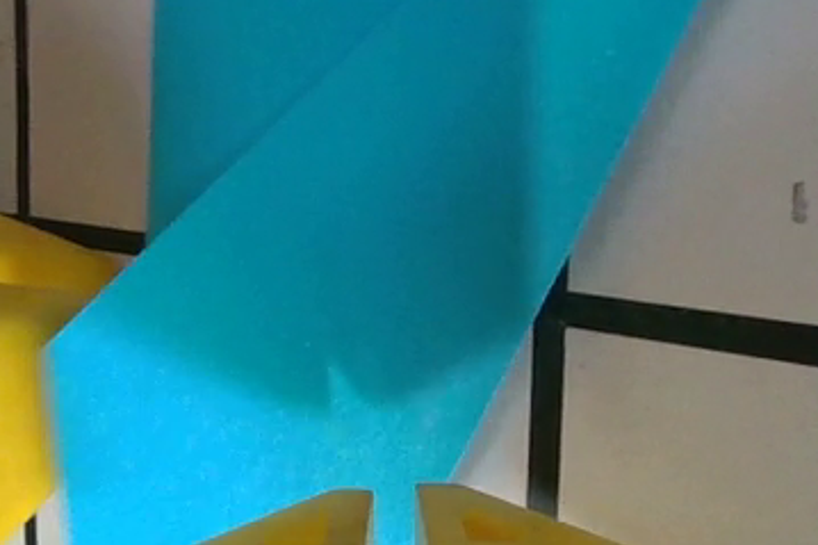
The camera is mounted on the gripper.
the thin teal-blue paper sheet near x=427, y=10 distance from fingertips: 0.05 metres
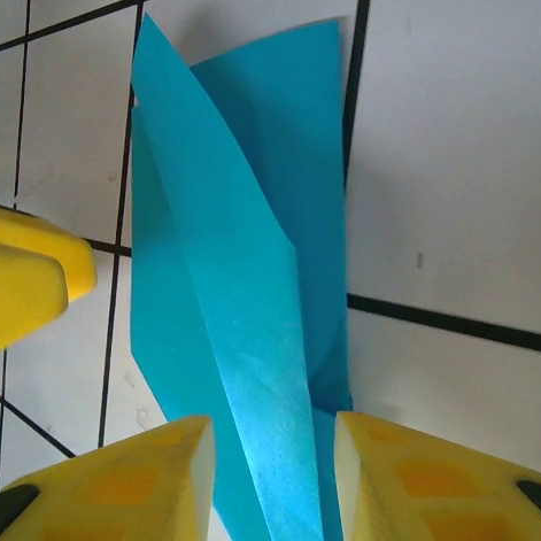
the thin teal-blue paper sheet near x=238, y=331 distance from fingertips: 0.04 metres
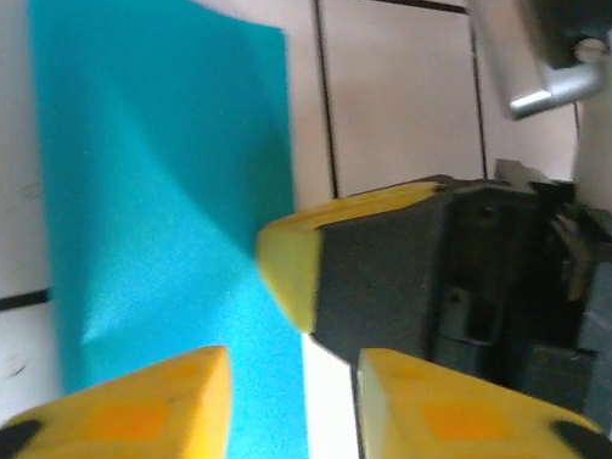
the teal sheet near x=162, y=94 distance from fingertips: 0.10 metres
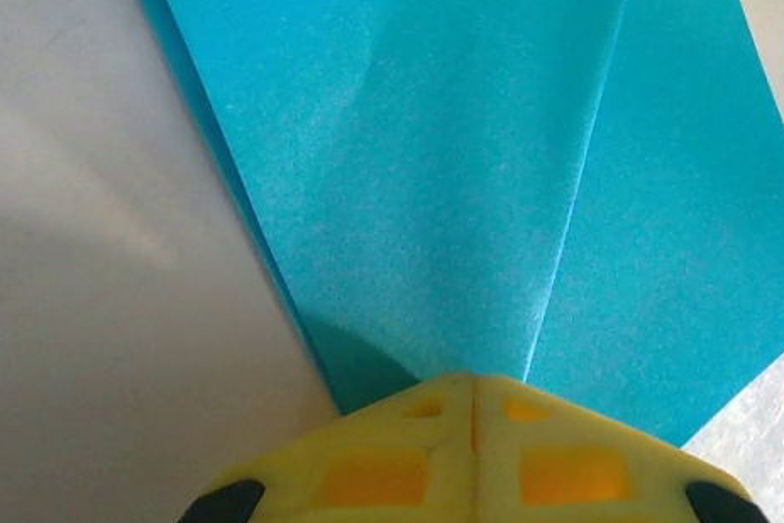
the teal sheet near x=400, y=46 distance from fingertips: 0.05 metres
